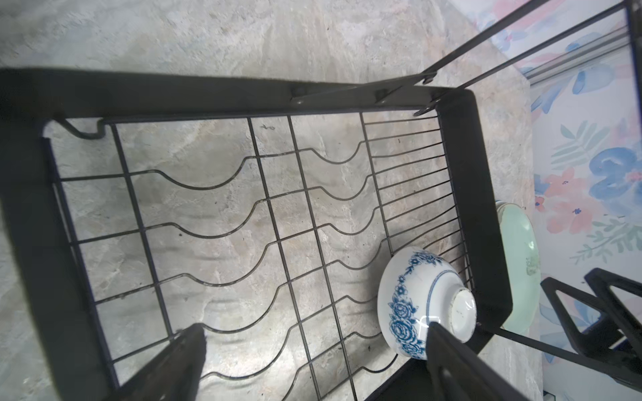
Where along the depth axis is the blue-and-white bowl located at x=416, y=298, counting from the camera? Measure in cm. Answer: 22.3
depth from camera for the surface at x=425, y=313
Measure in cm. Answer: 21.7
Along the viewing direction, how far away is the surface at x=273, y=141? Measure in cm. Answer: 22.0
